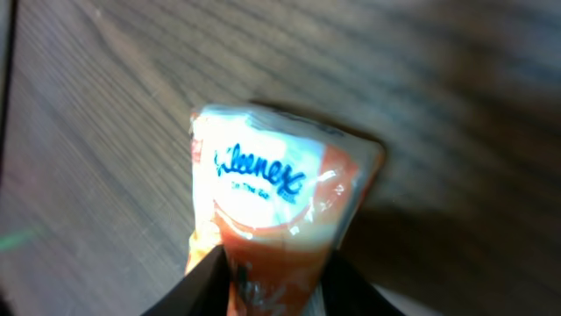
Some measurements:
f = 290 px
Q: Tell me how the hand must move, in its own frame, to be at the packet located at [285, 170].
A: 0.2 cm to the right, 3.7 cm up, 0.5 cm back
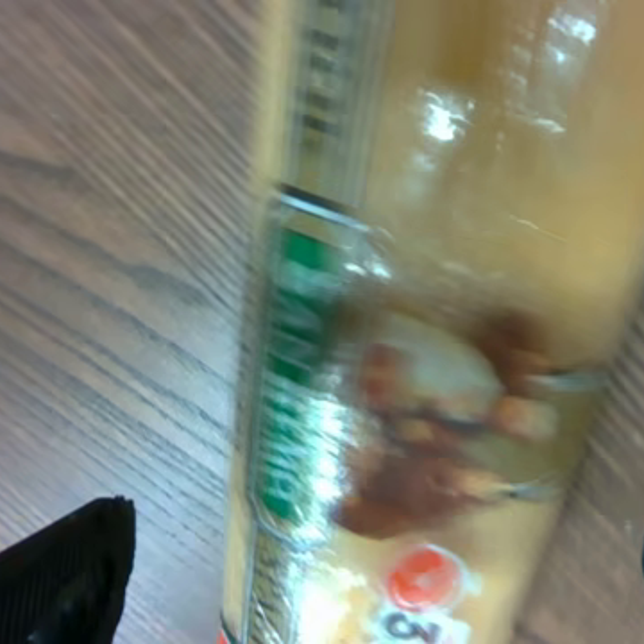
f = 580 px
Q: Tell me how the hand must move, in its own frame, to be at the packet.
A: 1.4 cm to the right, 6.0 cm up, 3.3 cm forward
